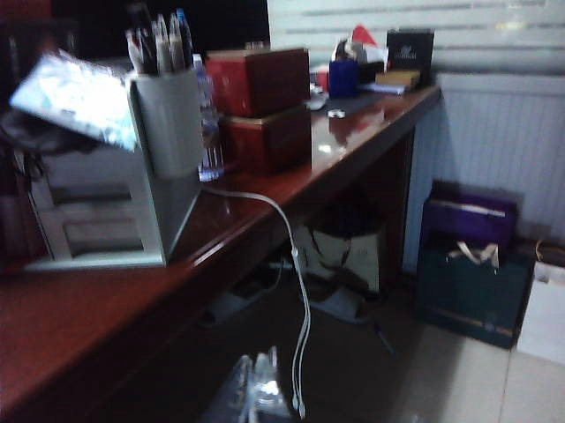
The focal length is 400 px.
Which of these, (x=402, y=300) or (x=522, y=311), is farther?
(x=402, y=300)

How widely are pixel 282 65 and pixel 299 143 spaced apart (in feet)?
0.432

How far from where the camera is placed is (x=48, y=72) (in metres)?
0.363

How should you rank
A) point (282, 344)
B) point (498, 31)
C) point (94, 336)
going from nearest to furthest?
point (94, 336)
point (498, 31)
point (282, 344)

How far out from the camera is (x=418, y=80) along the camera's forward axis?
4.198 ft

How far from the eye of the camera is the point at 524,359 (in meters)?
1.275

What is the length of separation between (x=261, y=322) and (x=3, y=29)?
128.3cm

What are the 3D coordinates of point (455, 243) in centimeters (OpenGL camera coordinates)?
(56.4, -11.3, -135.6)

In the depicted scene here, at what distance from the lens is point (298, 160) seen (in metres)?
0.709

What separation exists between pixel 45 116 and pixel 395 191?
4.079ft

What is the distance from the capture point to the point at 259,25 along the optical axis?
111.0cm

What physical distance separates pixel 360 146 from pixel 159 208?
47.3cm

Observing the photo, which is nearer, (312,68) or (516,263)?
(516,263)

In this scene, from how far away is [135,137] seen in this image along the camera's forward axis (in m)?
0.364

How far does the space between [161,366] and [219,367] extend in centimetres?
19.4

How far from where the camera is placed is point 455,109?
1.291 metres

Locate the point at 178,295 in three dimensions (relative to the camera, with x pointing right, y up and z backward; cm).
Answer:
(-10.9, -8.6, -40.4)

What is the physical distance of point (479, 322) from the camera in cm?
135.0

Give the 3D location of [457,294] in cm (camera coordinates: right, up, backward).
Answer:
(57.1, -28.4, -135.3)

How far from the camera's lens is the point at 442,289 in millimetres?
1373

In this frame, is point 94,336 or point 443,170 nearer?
point 94,336

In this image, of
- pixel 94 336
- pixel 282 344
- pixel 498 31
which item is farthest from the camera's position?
pixel 282 344

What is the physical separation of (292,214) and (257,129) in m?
0.143
